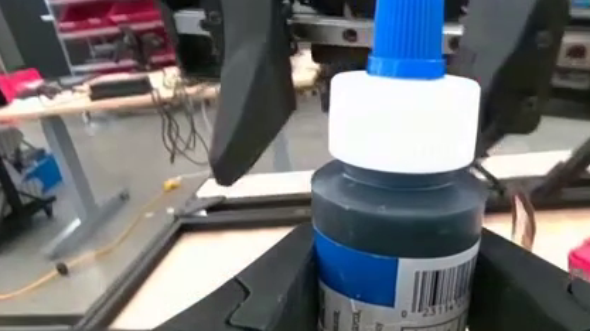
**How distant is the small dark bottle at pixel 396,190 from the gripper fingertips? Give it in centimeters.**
3 cm

